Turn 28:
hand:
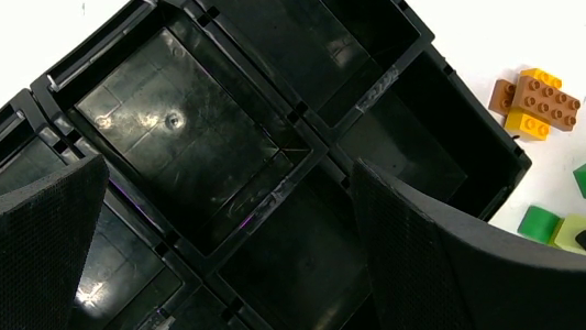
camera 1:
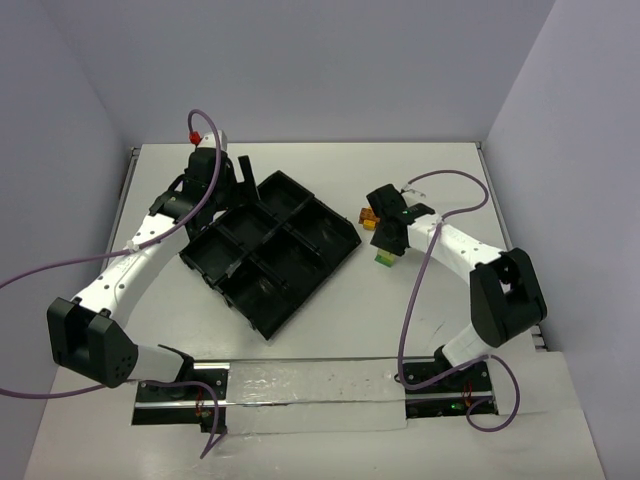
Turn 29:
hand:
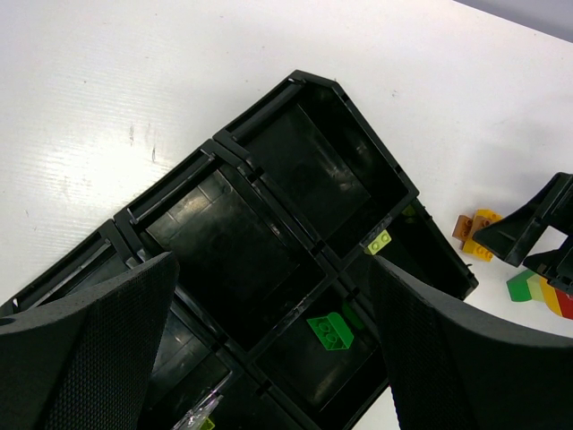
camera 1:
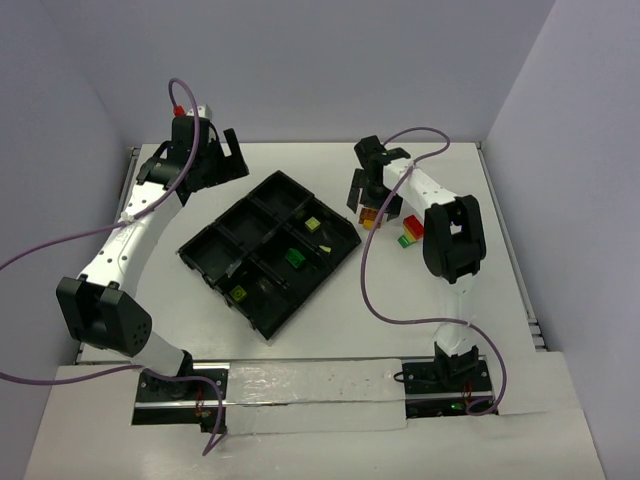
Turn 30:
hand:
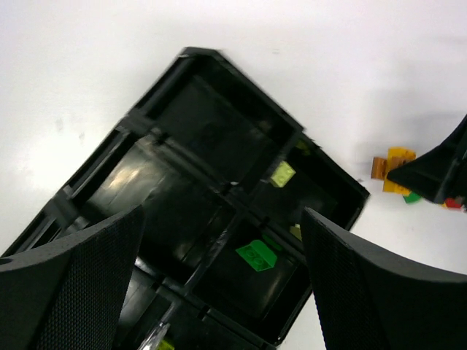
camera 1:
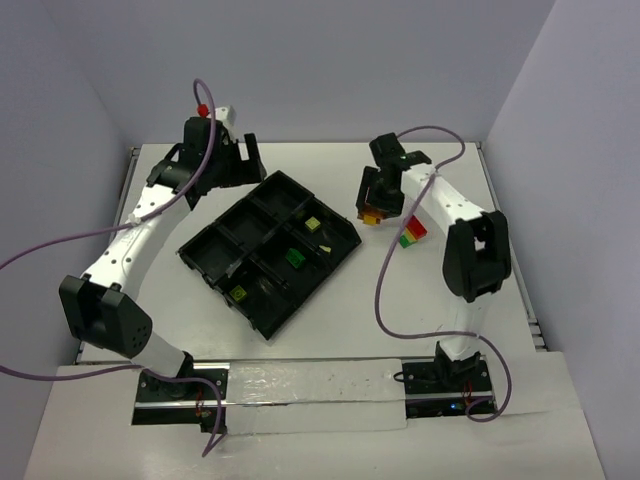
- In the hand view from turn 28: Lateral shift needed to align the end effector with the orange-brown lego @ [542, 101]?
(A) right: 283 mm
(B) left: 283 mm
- (A) right: 283 mm
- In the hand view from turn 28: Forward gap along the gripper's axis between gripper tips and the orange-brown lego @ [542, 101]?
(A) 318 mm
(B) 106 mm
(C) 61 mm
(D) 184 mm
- (D) 184 mm
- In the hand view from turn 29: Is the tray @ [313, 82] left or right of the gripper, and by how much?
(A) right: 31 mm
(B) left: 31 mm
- (A) right: 31 mm
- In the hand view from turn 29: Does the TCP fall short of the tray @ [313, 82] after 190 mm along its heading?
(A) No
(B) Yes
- (B) Yes
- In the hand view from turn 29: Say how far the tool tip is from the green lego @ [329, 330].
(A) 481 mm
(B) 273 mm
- (B) 273 mm
